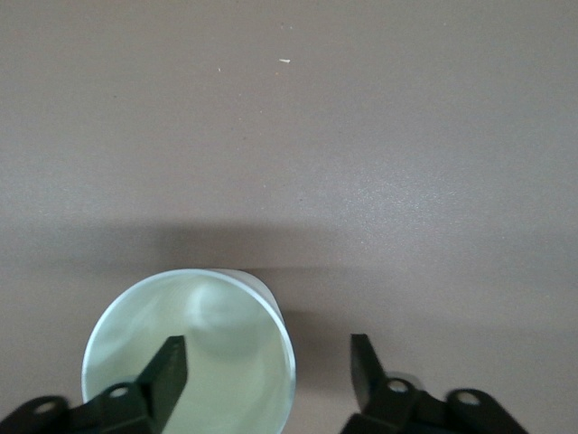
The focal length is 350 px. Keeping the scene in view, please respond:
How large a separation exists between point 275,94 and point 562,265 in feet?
0.624

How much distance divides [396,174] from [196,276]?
0.127 meters

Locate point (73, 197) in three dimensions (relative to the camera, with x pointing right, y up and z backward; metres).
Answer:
(-0.129, 0.012, -0.206)

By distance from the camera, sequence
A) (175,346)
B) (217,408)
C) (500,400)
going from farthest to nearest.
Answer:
(500,400) → (217,408) → (175,346)

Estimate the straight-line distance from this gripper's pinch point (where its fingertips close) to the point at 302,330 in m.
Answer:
0.039

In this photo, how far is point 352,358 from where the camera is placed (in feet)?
0.481

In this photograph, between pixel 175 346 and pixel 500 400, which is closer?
pixel 175 346

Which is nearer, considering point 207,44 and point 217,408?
point 217,408

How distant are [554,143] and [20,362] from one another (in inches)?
13.17

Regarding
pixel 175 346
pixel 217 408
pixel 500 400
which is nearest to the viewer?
pixel 175 346

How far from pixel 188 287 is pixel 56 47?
0.165 metres

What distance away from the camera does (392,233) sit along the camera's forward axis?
199 mm

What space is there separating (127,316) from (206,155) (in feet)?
0.324

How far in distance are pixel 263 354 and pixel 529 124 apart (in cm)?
20.0

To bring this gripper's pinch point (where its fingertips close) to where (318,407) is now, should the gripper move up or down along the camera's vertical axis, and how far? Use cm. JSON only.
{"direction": "down", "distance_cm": 4.7}

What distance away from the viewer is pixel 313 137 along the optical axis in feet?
0.663

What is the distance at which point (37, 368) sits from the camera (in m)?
0.203

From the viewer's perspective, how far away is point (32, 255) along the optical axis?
20.5cm

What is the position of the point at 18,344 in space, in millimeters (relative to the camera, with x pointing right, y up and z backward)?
(-160, -74, -204)

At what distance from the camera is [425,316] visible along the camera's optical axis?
19.7 cm

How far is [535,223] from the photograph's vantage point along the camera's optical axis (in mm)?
196

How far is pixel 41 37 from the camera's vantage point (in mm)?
209

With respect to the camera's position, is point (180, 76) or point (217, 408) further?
point (180, 76)

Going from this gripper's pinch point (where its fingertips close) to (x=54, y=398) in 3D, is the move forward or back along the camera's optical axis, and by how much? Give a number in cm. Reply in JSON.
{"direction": "back", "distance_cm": 5.8}

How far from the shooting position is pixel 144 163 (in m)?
0.205

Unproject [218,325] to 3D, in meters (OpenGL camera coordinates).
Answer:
(-0.041, -0.060, -0.196)

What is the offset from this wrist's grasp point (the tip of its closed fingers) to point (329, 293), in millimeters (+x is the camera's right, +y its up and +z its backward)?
(32, 17, -35)
